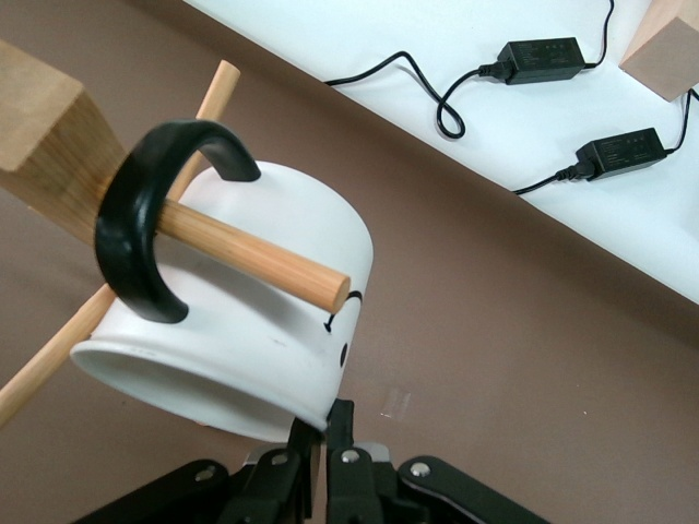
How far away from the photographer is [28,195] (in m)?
0.102

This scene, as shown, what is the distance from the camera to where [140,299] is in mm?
109

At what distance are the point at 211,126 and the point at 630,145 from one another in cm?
59.0

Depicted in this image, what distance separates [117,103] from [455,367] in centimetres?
45.0

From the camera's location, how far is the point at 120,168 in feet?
0.345

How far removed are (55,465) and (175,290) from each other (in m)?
0.344

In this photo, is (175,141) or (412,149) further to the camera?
(412,149)

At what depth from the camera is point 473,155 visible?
523 mm

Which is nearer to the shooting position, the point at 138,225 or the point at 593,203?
the point at 138,225

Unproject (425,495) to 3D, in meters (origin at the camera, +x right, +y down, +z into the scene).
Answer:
(0.017, 0.055, 0.101)

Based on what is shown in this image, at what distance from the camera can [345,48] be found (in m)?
0.520

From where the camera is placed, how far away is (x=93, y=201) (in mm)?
113

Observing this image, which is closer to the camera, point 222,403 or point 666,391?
point 222,403

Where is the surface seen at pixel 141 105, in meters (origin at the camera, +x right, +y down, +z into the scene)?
(-0.223, -0.171, 0.443)

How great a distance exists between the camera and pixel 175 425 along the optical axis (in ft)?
1.246

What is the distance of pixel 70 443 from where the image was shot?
0.360 m

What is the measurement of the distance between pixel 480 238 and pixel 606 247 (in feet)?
0.587
